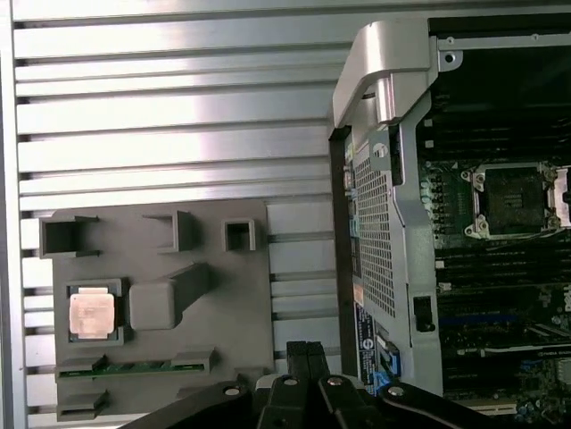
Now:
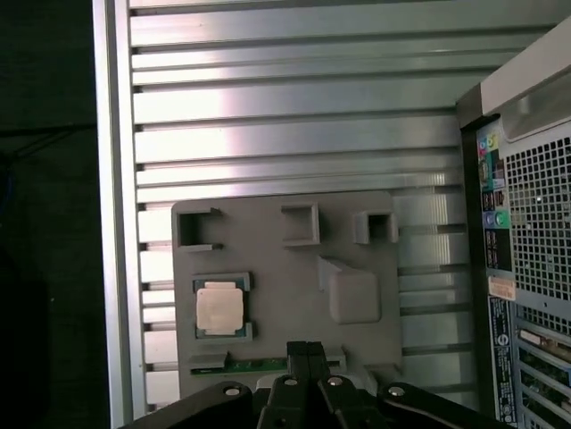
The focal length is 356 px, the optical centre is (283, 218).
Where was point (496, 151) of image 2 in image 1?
[352, 161]
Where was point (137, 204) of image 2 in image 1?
[21, 212]
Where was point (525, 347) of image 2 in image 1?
[381, 351]
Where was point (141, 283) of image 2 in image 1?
[23, 289]
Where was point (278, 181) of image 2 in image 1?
[157, 190]
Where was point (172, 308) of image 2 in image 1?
[52, 313]
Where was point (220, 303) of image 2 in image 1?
[92, 308]
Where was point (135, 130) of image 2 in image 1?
[19, 140]
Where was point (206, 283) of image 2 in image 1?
[79, 289]
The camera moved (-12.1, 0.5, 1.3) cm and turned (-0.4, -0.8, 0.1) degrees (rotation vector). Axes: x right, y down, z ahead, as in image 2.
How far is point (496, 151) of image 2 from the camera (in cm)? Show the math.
In image 1: (352, 161)
Lens distortion: small
Corrected for the turn = (352, 161) rotated by (0.4, 0.8, -0.1) degrees = (357, 158)
Parallax in x = 357 - 496 = -139 px
Pixels from centre = 357 - 283 = 74 px
Depth = (focal length * move right - pixels from centre * move ahead) / parallax = (356 * (-12.1) - 74 * 1.3) / (-139) = (-4307.6 - 96.2) / (-139) = -4403.8 / (-139) = 31.7 cm
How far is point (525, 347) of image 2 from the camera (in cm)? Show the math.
In image 1: (381, 351)
Lens distortion: small
Corrected for the turn = (381, 351) rotated by (0.4, 0.8, -0.1) degrees = (386, 349)
Parallax in x = 386 - 525 = -139 px
Pixels from centre = 386 - 283 = 103 px
Depth = (focal length * move right - pixels from centre * move ahead) / parallax = (356 * (-12.1) - 103 * 1.3) / (-139) = (-4307.6 - 133.9) / (-139) = -4441.5 / (-139) = 32.0 cm
